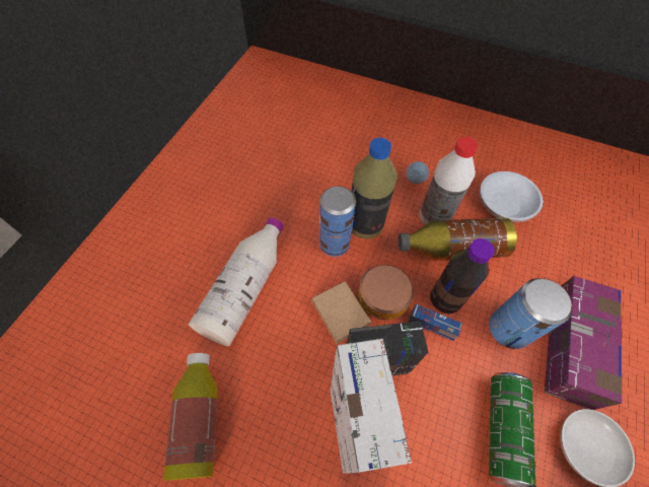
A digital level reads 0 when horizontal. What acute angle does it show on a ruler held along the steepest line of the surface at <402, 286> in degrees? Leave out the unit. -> 0
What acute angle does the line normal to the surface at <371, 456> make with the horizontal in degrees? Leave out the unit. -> 90
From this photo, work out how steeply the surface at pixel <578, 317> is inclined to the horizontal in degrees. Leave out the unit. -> 0
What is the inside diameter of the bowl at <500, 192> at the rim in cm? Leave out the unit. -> 10
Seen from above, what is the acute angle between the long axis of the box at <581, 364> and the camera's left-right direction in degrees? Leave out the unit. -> 69
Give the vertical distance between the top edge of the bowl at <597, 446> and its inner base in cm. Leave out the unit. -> 2
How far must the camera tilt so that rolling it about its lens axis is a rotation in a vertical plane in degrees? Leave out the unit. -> 59
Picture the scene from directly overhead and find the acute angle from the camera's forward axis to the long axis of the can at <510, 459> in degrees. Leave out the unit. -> 12
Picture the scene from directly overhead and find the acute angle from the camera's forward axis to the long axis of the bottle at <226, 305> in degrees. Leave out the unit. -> 22
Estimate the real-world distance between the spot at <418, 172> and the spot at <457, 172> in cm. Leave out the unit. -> 14
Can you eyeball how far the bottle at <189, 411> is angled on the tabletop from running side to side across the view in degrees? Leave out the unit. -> 85
